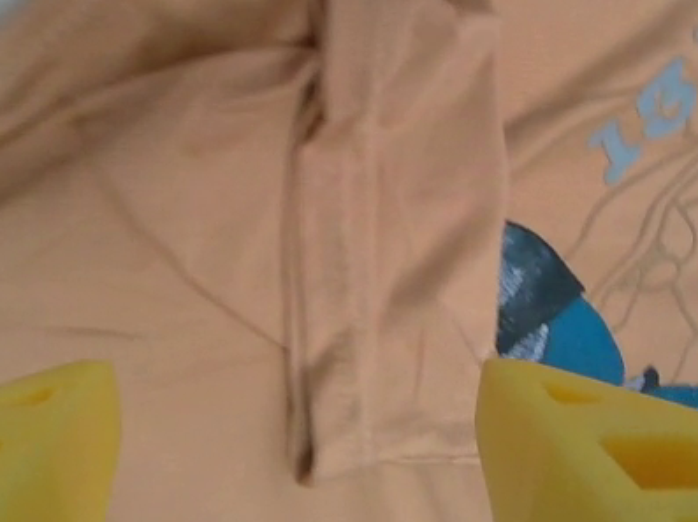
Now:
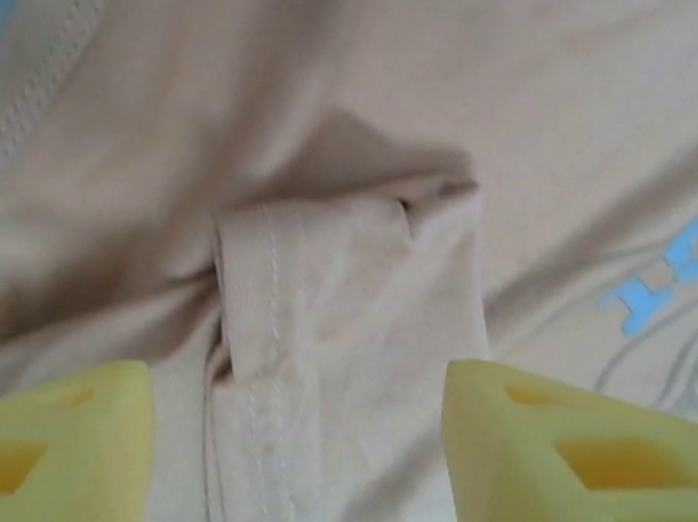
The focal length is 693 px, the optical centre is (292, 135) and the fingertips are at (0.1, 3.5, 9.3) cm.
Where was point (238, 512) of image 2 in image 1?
[311, 273]
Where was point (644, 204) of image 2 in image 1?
[618, 57]
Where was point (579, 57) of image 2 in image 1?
out of view
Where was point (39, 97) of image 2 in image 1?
out of view
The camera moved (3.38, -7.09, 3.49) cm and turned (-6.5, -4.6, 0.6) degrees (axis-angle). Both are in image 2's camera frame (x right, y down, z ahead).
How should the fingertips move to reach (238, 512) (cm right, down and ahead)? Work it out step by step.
In image 1: (311, 273)
Lens distortion: small
With the camera's turn undone = (311, 273) rotated by (6.5, 4.6, -0.6) degrees = (367, 193)
Parallax in y = 193 − 512 = -319 px
Pixels from centre = 193 − 135 = 58 px
Depth = (focal length × move down − pixels from centre × move ahead) / parallax = (693 × (-7.09) − 58 × 3.49) / (-319) = (-4913.37 − 202.42) / (-319) = -5115.79 / (-319) = 16.0 cm
Right of the camera = (x − centre x) × depth / focal length = (238 − 292) × 16.0 / 693 = -1.2 cm
Down from the camera = (y − centre y) × depth / focal length = (512 − 135) × 16.0 / 693 = 8.7 cm
Offset = (right, down, depth) − fingertips = (-1.2, 8.7, 16.0) − (0.1, 3.5, 9.3) = (-1.3, 5.2, 6.7) cm
Would the fingertips close on that exact spot? no
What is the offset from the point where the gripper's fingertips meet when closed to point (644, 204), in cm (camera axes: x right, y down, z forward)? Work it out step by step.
In image 1: (618, 57)
Lens distortion: small
With the camera's turn undone = (618, 57) rotated by (6.5, 4.6, -0.6) degrees = (695, -33)
Parallax in y = -33 − 204 = -237 px
Pixels from centre = -33 − 135 = -168 px
Depth = (focal length × move down − pixels from centre × move ahead) / parallax = (693 × (-7.09) − (-168) × 3.49) / (-237) = (-4913.37 − (-586.32)) / (-237) = -4327.05 / (-237) = 18.3 cm
Right of the camera = (x − centre x) × depth / focal length = (644 − 292) × 18.3 / 693 = 9.3 cm
Down from the camera = (y − centre y) × depth / focal length = (204 − 135) × 18.3 / 693 = 1.8 cm
Offset = (right, down, depth) − fingertips = (9.3, 1.8, 18.3) − (0.1, 3.5, 9.3) = (9.2, -1.7, 9.0) cm
Would the fingertips close on that exact spot? no
